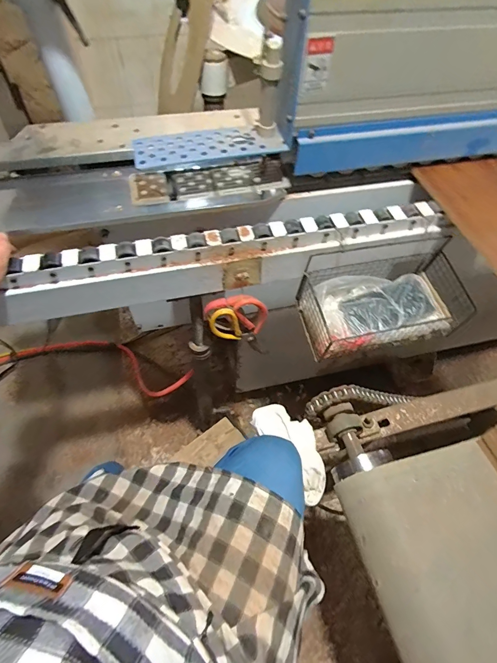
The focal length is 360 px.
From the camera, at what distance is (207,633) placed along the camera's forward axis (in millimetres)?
403

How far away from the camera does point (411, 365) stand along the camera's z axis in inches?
54.31

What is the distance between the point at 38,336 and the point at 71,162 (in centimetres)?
107.9

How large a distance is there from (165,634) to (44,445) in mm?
1160

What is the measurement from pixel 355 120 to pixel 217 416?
2.957 feet

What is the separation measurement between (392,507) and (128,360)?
1131 mm

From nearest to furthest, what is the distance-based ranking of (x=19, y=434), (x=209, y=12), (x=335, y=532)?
(x=209, y=12)
(x=335, y=532)
(x=19, y=434)

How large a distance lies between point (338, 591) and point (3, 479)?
1.144m

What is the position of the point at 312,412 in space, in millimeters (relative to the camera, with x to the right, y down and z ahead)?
(120, 152, 672)

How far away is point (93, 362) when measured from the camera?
143.1 cm

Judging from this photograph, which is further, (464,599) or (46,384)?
(46,384)

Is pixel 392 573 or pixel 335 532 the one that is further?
pixel 335 532

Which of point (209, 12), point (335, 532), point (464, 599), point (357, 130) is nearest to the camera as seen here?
point (464, 599)

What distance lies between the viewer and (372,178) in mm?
629

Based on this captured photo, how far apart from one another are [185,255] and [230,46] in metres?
0.859

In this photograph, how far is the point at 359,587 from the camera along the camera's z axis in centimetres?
108.0

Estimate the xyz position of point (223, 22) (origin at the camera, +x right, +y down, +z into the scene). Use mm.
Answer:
(-67, -826, 964)

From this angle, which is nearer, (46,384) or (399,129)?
(399,129)

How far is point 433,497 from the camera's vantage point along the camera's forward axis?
54.1cm

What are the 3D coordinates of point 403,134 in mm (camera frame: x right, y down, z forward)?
(247, -314, 576)

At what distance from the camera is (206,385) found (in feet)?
4.369

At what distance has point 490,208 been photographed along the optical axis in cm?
55.7

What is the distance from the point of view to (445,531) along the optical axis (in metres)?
0.511
